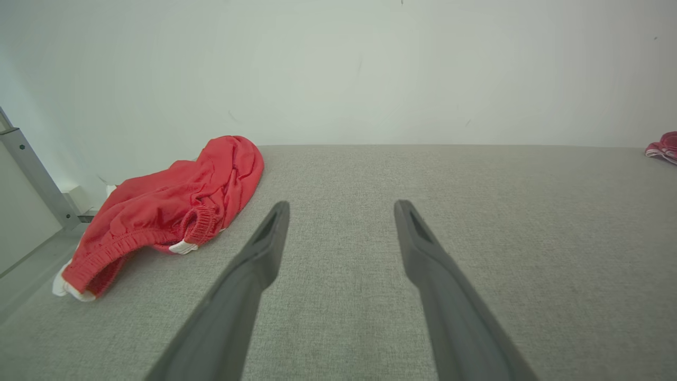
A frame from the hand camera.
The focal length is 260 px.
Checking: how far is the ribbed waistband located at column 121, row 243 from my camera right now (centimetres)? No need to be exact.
23
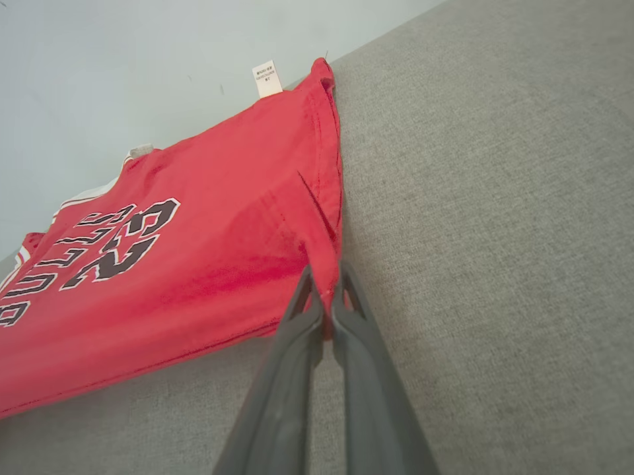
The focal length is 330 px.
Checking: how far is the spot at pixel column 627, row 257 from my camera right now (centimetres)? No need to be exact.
11
